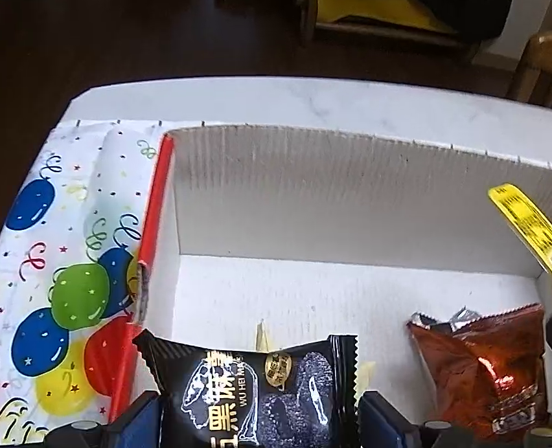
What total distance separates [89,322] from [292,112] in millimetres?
266

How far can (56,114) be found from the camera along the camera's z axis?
1571mm

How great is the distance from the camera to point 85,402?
0.833ft

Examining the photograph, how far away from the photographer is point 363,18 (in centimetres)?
186.4

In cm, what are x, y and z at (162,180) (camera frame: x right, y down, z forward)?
(-5.6, -2.2, 23.4)

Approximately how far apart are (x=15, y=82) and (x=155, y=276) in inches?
74.01

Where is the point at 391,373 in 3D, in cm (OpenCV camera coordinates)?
(7.3, 9.2, 28.5)

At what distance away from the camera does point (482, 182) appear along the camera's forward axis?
0.912 feet

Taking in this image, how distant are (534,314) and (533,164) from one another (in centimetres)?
9.1

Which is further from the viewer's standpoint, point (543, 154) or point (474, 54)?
point (474, 54)

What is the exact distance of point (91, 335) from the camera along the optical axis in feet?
0.923

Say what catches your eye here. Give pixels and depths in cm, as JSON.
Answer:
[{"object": "white cardboard box", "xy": [364, 171], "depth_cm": 27.6}, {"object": "red-brown crinkled packet", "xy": [487, 372], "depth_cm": 21.8}, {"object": "white table", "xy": [332, 97], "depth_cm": 46.9}, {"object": "black snack packet", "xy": [257, 414], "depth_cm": 13.1}]

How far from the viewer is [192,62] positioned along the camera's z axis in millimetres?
1814

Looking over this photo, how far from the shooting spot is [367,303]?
0.317 metres

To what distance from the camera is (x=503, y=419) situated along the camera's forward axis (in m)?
0.201

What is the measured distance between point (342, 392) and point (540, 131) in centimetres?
46.9

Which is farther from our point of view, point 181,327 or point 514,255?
point 514,255

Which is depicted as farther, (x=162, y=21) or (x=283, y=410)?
(x=162, y=21)
